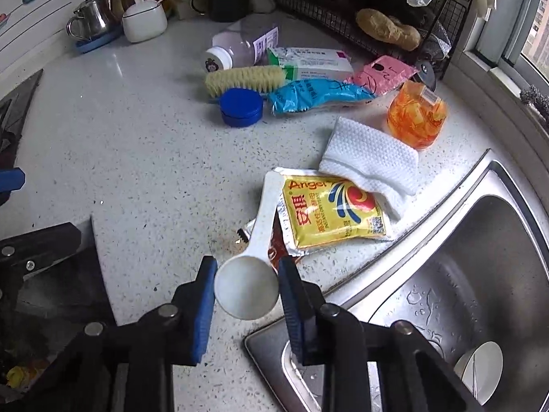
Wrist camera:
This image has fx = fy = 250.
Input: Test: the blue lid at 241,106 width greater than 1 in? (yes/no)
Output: Yes.
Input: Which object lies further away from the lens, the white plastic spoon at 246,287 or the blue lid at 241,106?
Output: That's the blue lid.
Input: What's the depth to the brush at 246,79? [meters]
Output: Maybe 0.248 m.
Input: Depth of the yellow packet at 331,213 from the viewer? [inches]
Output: It's about 7.0 in away.
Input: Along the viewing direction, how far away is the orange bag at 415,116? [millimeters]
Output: Its depth is about 194 mm.
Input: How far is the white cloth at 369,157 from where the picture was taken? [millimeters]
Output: Close to 212 mm.
